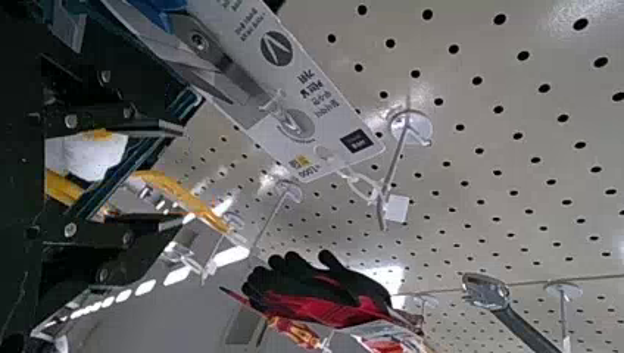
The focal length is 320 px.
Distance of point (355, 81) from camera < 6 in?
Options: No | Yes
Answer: No
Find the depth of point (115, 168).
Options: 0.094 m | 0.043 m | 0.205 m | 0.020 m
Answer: 0.205 m
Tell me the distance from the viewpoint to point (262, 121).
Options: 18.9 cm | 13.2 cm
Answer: 18.9 cm
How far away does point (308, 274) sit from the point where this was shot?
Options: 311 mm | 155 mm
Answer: 311 mm
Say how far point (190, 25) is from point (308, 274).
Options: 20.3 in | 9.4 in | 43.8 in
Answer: 9.4 in
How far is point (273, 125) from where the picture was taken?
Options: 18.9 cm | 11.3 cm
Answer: 18.9 cm
